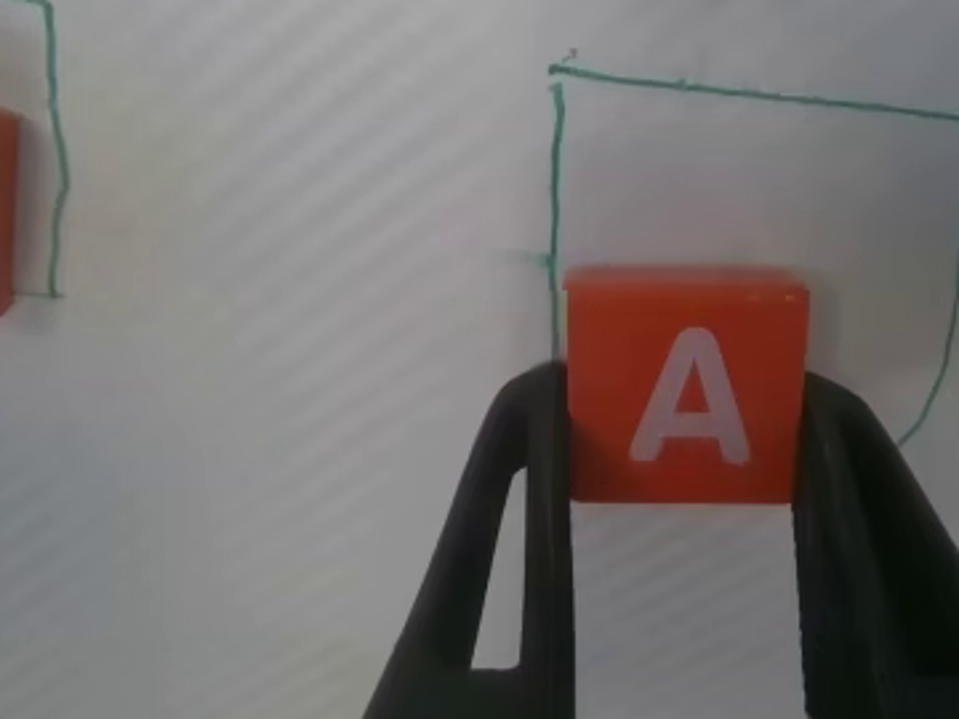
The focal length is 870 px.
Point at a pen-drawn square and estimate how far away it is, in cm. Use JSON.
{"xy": [933, 147], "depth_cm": 11.4}
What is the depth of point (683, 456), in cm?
11.4
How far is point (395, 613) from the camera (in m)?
0.15
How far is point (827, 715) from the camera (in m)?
0.09
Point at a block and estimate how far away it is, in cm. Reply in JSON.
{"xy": [685, 384], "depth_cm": 11.1}
